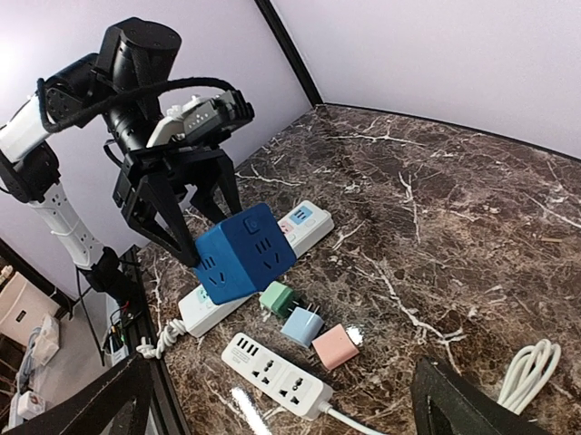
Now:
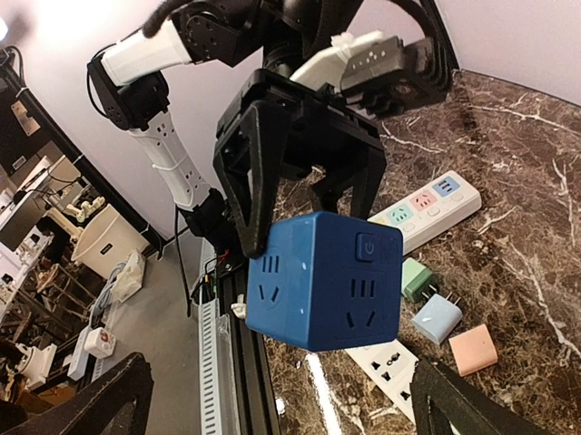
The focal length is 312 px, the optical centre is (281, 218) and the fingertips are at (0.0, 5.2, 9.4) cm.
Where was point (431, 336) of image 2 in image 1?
[299, 342]
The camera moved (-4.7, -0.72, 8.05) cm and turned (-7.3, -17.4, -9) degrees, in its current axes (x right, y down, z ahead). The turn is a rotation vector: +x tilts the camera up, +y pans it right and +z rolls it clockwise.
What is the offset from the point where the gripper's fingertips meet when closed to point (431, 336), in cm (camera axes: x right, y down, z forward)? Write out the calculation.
In image 1: (299, 342)
Lens distortion: too large to triangulate
Estimated depth ≈ 29.3 cm
Right of the camera ≈ 16.1 cm
Down from the camera ≈ 12.8 cm
Offset = (right, down, depth) − fingertips = (16.1, 12.8, 29.3) − (0.0, 5.2, 9.4) = (16.1, 7.6, 19.9) cm
Is that point where the fingertips would close? no
